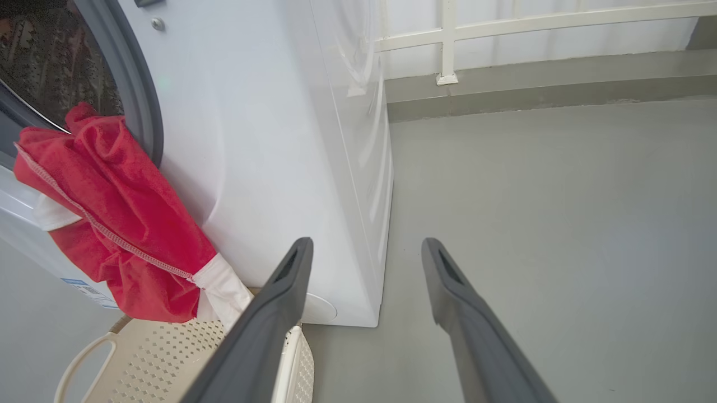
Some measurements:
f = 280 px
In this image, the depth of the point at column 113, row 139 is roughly 235mm.
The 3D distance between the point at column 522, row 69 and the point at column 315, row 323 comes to 980mm.
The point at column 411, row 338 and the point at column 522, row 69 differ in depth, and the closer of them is the point at column 411, row 338.
